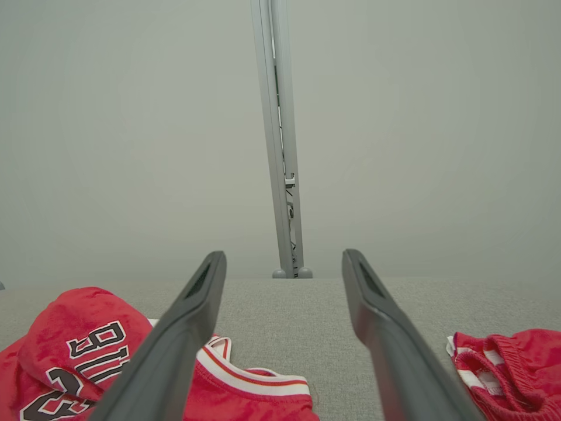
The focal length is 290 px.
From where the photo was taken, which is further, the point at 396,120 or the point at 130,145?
the point at 130,145

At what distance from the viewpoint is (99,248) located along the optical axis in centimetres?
83.1

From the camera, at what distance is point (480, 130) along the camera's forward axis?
2.092 feet

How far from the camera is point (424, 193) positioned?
692mm

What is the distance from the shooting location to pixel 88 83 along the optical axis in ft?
2.325

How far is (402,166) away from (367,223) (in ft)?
0.518

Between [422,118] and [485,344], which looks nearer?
[485,344]

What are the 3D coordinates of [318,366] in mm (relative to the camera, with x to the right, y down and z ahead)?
(39, 160, 282)

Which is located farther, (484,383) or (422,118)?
(422,118)

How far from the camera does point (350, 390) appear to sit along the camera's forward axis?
0.250 m

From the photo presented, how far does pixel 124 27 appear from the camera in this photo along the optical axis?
0.668 metres

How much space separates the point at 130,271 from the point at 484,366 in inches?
34.30

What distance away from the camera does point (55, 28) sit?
681 millimetres

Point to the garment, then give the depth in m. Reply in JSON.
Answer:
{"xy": [81, 351], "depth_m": 0.267}

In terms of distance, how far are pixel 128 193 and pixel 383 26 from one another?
72.3 cm

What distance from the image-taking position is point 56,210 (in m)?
0.813

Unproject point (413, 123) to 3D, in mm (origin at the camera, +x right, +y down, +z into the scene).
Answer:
(297, -193, 655)

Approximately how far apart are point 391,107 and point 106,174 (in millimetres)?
730
